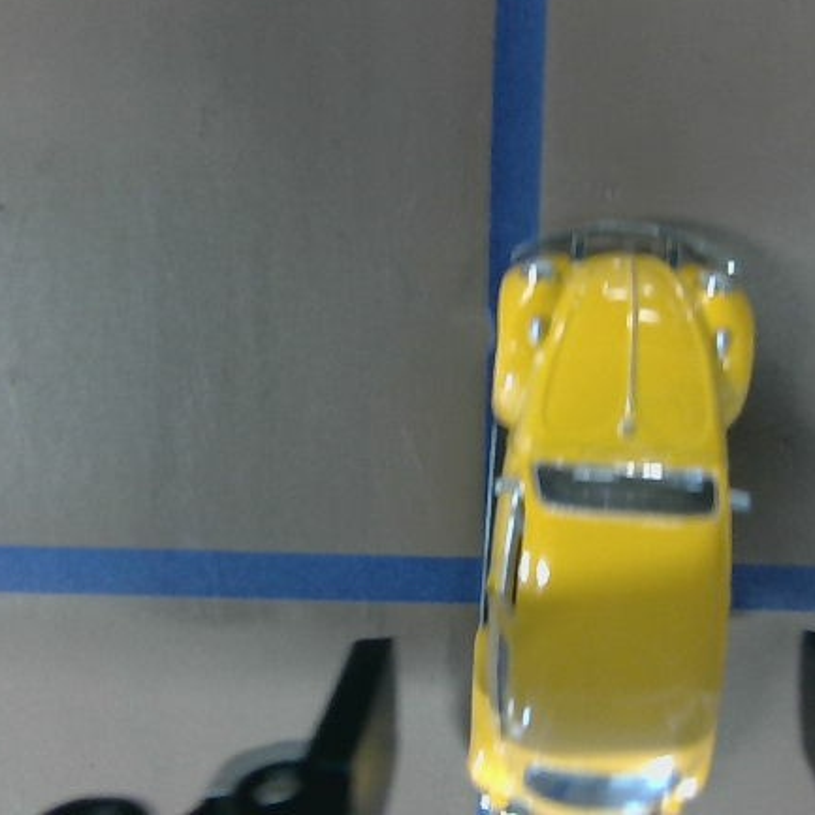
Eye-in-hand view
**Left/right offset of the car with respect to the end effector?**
0.2 centimetres to the right

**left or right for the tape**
Left

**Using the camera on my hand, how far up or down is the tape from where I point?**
11.2 centimetres up

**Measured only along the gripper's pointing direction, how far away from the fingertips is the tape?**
2.7 centimetres

